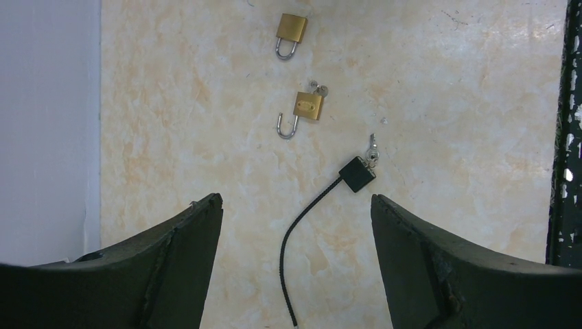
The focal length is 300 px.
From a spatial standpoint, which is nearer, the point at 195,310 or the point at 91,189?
the point at 195,310

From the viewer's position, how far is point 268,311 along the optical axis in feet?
1.412

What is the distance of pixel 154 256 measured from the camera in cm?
7.9

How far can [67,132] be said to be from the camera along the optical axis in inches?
22.02

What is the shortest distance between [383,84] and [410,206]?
0.486ft

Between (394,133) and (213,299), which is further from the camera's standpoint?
(213,299)

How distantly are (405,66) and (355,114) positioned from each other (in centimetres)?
7.9

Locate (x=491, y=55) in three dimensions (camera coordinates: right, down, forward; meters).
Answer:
(0.205, -0.115, 0.308)

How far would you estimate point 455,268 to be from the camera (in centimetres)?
7.1

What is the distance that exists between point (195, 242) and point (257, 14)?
397 millimetres

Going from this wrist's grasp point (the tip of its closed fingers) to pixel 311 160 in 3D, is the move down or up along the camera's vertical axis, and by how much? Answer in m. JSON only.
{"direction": "up", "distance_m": 0.025}

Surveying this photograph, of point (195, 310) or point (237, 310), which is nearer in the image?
point (195, 310)

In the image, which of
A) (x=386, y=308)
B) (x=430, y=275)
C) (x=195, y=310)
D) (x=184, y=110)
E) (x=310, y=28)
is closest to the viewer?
(x=430, y=275)

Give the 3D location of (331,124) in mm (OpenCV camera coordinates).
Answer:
(46, -52, 382)

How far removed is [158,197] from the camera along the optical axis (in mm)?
517

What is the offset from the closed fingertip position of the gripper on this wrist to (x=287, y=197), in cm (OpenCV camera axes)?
(-1.2, 2.7, 26.3)

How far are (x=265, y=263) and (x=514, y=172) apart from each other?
1.075 feet

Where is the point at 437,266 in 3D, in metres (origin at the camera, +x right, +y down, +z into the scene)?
(0.038, 0.028, 0.080)

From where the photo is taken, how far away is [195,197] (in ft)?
1.576

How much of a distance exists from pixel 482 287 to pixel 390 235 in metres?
0.057

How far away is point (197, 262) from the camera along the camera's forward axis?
0.368ft

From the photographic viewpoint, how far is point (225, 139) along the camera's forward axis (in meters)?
0.452

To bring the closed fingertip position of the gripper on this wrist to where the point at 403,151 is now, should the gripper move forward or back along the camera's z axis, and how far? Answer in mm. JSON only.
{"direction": "forward", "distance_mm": 198}

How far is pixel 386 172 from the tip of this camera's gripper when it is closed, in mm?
234

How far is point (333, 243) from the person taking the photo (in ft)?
1.267

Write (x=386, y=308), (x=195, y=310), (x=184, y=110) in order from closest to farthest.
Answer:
(x=195, y=310) < (x=386, y=308) < (x=184, y=110)

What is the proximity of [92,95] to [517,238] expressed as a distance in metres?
0.726
